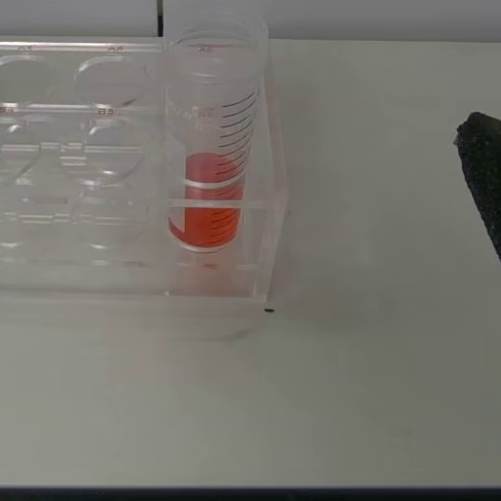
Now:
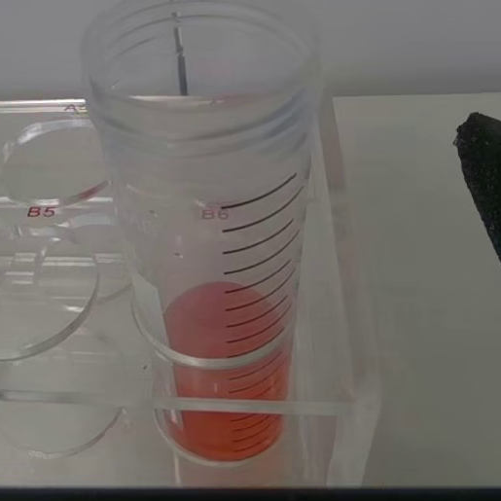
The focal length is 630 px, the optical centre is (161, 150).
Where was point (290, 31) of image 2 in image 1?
out of view
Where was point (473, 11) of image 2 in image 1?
out of view
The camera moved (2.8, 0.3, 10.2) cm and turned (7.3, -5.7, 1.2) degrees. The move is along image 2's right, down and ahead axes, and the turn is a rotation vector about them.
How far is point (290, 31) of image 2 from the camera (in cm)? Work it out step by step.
Same point in image 1: out of view, so can't triangulate
Depth by eye ≈ 26.6 cm
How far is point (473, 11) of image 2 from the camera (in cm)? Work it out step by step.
Same point in image 1: out of view, so can't triangulate
Depth by eye ≈ 25.4 cm
